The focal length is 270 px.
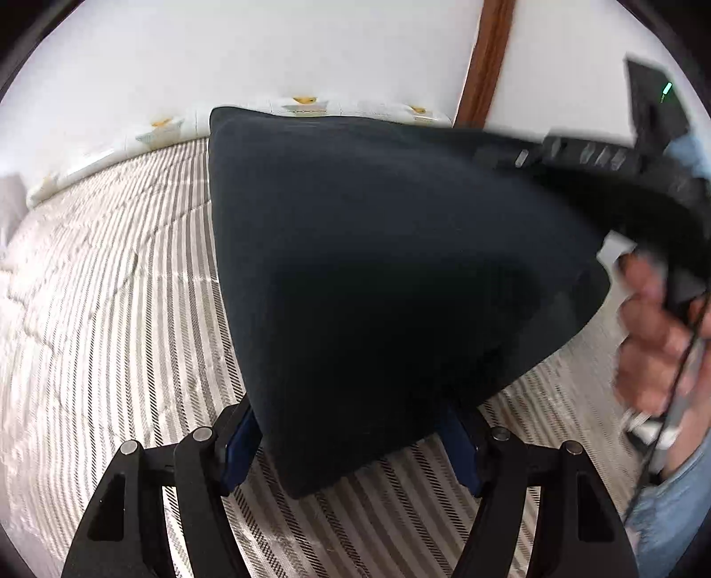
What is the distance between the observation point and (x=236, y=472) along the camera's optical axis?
0.06 meters

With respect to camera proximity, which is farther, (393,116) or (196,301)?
(393,116)

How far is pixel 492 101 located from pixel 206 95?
1.906 feet

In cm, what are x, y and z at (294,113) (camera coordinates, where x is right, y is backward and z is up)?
(-9.2, -36.0, 31.5)

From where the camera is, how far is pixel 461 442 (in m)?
0.07

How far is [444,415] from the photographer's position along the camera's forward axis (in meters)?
0.09

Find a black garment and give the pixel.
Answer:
(392, 276)

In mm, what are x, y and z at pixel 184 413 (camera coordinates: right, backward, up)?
(-85, -114, -54)

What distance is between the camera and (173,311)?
149 millimetres

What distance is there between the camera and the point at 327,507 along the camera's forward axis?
0.10 meters

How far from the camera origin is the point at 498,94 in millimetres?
405

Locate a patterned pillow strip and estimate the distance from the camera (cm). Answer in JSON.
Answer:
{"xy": [307, 105], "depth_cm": 36.0}

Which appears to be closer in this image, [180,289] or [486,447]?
[486,447]

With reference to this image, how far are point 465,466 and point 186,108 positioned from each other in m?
0.51

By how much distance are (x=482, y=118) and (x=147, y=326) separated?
2.316 feet

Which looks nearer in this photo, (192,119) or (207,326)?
(207,326)

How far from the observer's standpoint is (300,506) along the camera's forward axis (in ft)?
0.32

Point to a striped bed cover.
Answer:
(111, 311)

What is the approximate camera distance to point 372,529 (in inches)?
3.66

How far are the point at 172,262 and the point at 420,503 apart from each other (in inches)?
8.61
